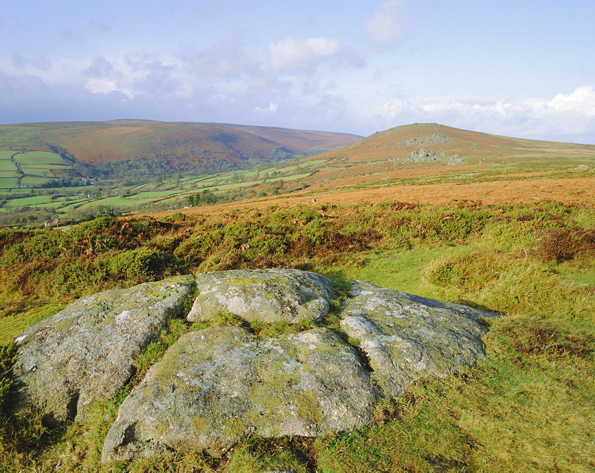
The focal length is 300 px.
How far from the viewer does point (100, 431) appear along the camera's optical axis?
315cm

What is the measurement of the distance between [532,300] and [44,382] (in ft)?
29.5

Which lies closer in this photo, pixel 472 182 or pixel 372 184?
pixel 472 182

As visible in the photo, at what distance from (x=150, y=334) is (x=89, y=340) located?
761 mm

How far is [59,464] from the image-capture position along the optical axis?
117 inches

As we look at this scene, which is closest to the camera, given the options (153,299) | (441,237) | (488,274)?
(153,299)

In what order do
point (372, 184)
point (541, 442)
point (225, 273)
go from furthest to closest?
point (372, 184)
point (225, 273)
point (541, 442)

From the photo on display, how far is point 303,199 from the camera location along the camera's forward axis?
36562 mm

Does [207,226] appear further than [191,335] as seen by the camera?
Yes

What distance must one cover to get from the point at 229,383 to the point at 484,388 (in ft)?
9.31

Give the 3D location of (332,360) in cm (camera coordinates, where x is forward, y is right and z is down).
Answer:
(357, 42, 148)

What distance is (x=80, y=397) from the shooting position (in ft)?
11.5

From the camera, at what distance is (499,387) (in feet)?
11.1

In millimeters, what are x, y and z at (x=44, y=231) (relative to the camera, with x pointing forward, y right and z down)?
(13000, -11024, -233)

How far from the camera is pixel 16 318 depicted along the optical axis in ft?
21.8

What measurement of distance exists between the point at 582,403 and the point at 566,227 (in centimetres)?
1209

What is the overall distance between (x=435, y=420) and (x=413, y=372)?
609 mm

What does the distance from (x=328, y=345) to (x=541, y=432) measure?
7.09ft

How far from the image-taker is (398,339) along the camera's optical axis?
4.04m

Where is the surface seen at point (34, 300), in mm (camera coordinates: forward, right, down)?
(7625, -6709, 1626)

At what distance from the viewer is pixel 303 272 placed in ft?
20.6

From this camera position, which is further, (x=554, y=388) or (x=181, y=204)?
(x=181, y=204)

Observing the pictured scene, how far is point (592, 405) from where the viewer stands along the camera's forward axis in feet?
9.79
